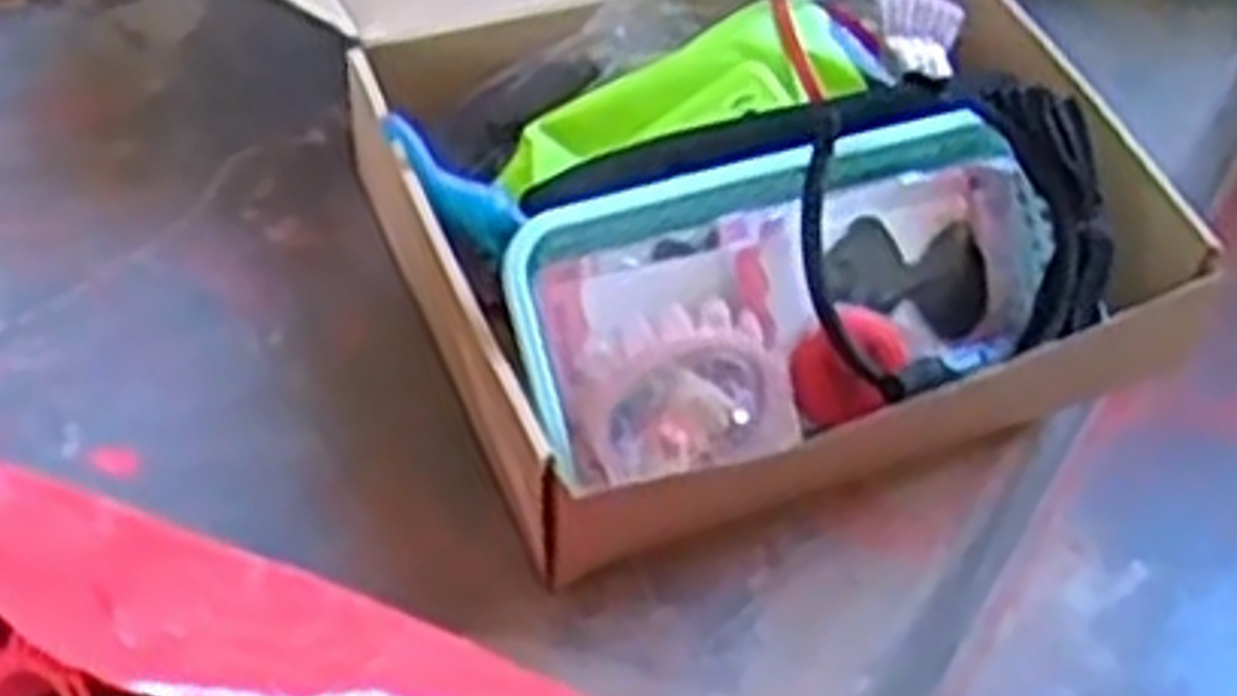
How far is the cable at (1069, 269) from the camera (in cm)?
79.3
